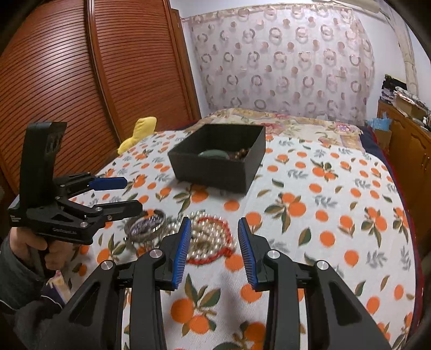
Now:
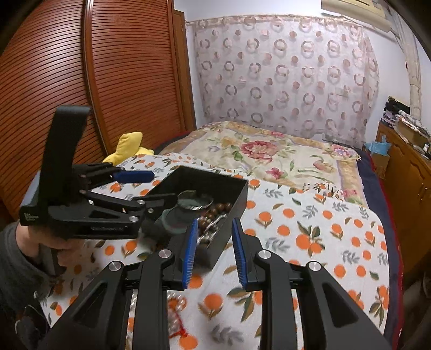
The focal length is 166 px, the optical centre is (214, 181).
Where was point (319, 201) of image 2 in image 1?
[326, 147]
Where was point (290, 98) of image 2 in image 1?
[290, 83]
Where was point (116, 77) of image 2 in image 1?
[124, 72]
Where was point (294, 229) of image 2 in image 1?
[309, 164]
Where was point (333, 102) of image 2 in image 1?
[332, 84]
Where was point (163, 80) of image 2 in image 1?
[168, 73]
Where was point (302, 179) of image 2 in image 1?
hidden
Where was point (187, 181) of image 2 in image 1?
[212, 136]
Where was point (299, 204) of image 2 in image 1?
[310, 148]
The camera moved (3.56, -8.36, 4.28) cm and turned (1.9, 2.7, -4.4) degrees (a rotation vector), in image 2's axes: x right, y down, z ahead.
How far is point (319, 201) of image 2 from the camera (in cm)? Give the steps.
In image 1: (326, 147)
Lens distortion: too large to triangulate
Depth ~ 26.7 cm
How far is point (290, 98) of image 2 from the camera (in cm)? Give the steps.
In image 1: (290, 83)
Lens distortion: too large to triangulate
Depth ~ 162.2 cm
